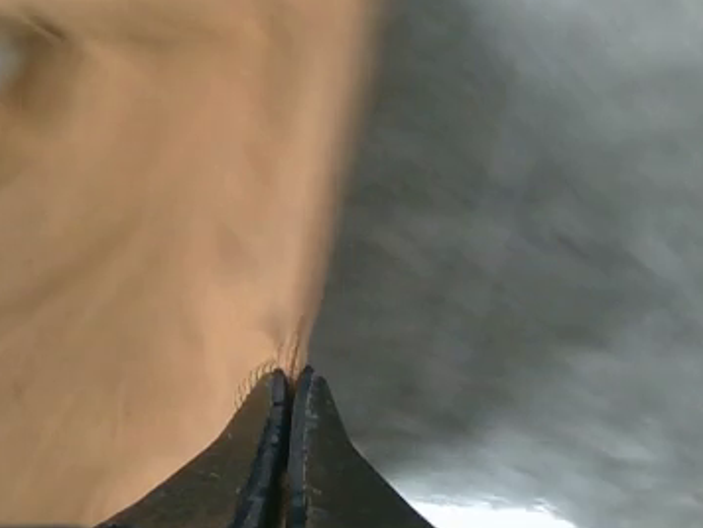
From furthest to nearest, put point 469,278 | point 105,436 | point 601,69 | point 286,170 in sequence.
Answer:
point 105,436, point 286,170, point 469,278, point 601,69

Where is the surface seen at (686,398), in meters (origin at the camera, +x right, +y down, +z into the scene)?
(0.141, 0.057, 0.327)

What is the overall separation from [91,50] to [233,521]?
0.449 metres

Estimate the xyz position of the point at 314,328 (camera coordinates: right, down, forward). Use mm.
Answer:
(-20, 34, 412)

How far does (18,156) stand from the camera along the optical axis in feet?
1.661

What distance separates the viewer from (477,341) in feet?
1.215

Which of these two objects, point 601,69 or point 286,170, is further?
point 286,170

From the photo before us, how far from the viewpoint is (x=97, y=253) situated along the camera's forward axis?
0.461 metres

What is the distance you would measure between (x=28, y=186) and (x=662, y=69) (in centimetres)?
37.9

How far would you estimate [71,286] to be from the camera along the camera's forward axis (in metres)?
0.464

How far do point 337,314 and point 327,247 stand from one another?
3.6 cm

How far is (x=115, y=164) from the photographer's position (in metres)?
0.463

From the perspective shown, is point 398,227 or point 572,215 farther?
point 398,227

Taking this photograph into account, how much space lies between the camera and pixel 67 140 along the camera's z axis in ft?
1.588

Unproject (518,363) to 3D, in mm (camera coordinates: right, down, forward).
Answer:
(77, 46, 361)

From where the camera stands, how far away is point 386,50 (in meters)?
0.401

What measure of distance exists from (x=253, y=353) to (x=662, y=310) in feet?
0.661

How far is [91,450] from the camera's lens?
43.6 centimetres

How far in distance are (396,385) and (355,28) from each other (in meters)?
0.176

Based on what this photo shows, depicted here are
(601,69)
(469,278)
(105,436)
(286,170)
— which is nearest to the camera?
(601,69)

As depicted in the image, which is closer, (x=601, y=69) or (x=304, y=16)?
(x=601, y=69)

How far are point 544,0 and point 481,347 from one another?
0.164 m

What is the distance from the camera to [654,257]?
33.7 centimetres
